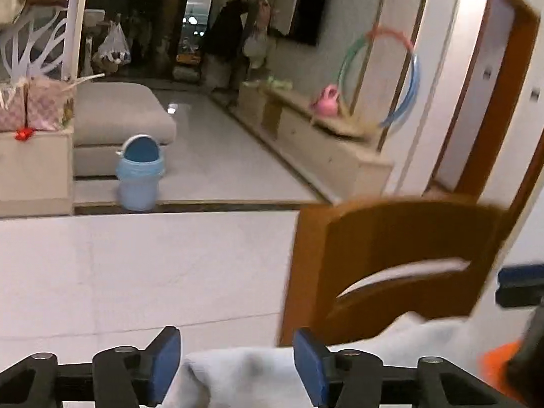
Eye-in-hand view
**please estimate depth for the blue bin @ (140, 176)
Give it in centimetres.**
187.6 cm.

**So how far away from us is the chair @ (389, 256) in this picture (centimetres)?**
43.0 cm.

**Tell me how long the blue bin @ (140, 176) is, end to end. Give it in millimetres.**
420 mm.

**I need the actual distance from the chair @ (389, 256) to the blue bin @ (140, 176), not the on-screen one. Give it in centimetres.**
164.4 cm.

